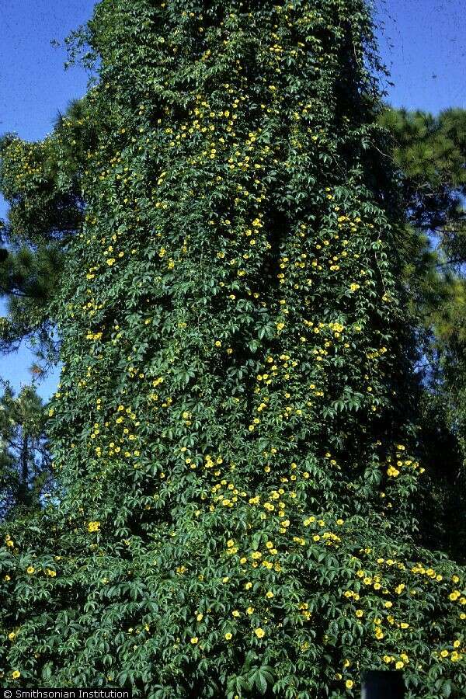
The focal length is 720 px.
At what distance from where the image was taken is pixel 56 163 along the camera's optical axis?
10516 mm

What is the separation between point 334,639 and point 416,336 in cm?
556

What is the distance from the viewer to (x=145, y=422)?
5738 millimetres

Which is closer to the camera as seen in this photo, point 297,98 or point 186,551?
point 186,551

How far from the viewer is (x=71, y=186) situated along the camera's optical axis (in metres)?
9.89

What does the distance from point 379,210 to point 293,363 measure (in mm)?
1859

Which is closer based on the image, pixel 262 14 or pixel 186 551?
pixel 186 551

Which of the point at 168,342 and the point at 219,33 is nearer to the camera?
the point at 168,342

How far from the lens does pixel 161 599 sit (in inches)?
168

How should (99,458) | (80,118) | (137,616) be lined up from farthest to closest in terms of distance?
(80,118) > (99,458) > (137,616)

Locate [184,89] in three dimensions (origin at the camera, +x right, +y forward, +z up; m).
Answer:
(-0.48, 7.16, 2.59)

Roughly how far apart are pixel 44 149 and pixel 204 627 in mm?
8712

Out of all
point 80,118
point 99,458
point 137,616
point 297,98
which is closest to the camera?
point 137,616

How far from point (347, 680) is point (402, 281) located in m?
4.94

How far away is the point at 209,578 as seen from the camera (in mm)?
4309

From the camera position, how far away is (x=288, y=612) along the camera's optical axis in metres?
4.05

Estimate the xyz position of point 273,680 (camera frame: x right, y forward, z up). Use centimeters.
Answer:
(22, 383, -176)

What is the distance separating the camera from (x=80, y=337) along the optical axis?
21.5ft

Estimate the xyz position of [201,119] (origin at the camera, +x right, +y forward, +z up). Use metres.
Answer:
(-0.29, 6.72, 2.15)

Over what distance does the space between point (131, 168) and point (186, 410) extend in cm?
259

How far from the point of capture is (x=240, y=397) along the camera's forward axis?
5.80 m

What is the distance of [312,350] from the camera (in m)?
5.97

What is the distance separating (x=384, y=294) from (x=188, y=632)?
3629mm
